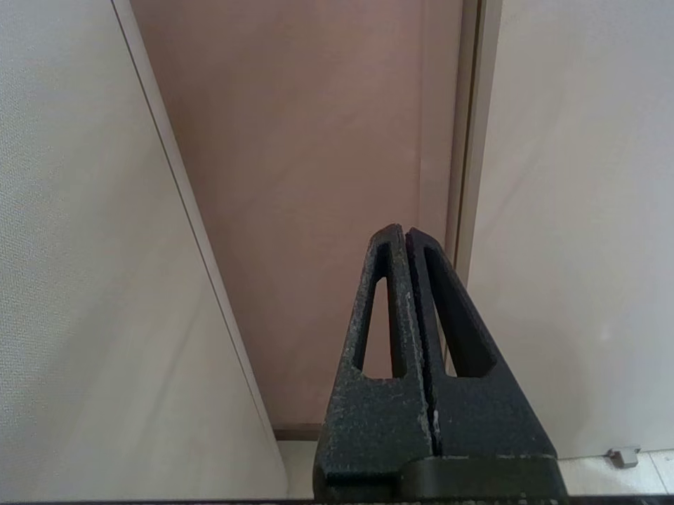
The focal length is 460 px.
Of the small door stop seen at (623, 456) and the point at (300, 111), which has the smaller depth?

The point at (300, 111)

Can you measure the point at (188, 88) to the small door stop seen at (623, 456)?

About 0.887 meters

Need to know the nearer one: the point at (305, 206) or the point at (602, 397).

The point at (305, 206)

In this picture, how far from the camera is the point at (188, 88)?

About 0.493 meters

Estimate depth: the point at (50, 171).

About 0.253 meters

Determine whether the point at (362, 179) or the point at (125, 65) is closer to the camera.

The point at (125, 65)

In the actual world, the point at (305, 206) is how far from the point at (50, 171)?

About 0.349 meters

